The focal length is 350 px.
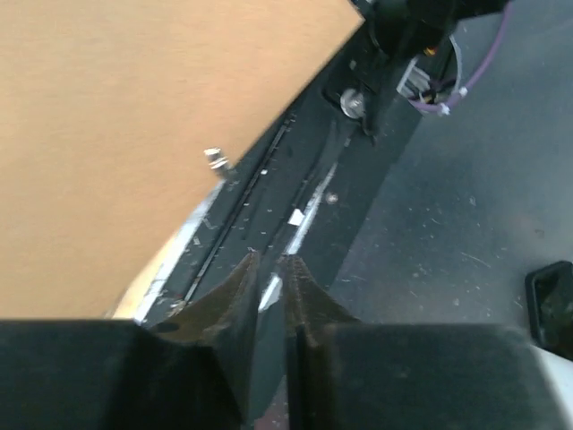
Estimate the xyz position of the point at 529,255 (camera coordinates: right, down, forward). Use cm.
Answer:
(32.8, 5.0, 47.3)

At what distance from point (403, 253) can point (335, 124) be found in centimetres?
16.4

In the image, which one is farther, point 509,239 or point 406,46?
point 509,239

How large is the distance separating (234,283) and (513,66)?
0.489 m

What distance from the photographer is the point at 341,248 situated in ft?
1.205

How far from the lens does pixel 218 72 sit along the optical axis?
18.1 cm

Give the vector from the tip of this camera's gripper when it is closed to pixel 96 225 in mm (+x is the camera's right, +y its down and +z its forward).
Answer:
(-95, -16, 35)

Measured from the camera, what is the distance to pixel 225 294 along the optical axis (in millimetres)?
97

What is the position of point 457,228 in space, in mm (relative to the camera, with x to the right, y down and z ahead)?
(205, 12, 423)

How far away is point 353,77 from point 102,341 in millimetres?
364

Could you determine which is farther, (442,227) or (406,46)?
(442,227)

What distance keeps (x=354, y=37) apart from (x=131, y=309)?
0.331 m

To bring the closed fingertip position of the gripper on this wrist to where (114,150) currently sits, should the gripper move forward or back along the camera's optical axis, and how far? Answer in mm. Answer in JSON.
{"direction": "forward", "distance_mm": 28}

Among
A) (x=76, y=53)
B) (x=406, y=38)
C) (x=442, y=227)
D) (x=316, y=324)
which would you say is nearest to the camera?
(x=316, y=324)

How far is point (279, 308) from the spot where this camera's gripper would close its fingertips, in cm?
21.0

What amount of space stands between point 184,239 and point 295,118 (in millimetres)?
154

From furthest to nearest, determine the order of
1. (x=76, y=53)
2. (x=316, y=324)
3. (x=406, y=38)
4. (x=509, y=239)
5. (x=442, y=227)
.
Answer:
(x=509, y=239) > (x=442, y=227) > (x=406, y=38) > (x=76, y=53) > (x=316, y=324)

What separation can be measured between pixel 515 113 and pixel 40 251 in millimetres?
513

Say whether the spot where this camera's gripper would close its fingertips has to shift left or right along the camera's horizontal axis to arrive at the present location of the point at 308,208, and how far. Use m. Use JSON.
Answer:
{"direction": "right", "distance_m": 0.026}

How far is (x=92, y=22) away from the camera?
159 mm

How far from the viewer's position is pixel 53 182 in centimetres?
17.2

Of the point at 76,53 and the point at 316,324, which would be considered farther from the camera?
the point at 76,53

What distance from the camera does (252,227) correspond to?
0.333m

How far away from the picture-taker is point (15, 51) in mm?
156

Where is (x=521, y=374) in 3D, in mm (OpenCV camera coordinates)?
(21, 14, 31)

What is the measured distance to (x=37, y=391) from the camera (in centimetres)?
3.0

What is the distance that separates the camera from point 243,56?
0.181 m
